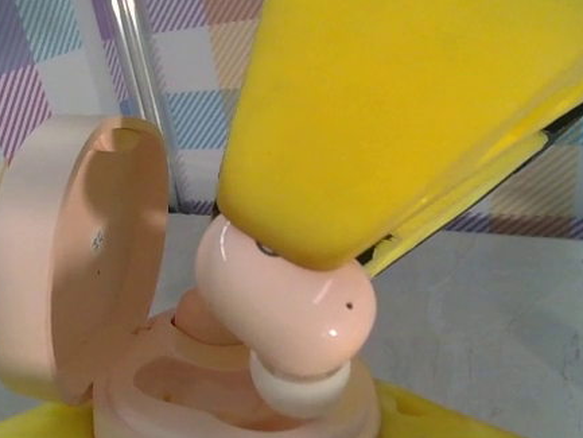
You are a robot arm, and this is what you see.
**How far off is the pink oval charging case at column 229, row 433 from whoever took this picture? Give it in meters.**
about 0.057 meters

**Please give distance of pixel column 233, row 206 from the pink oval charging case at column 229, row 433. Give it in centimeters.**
about 2.5 centimeters

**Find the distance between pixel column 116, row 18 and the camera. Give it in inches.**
about 28.0 inches

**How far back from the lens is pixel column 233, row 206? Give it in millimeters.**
about 53 millimeters

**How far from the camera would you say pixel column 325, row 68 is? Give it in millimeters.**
about 48 millimeters

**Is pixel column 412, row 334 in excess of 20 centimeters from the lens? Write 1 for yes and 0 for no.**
1

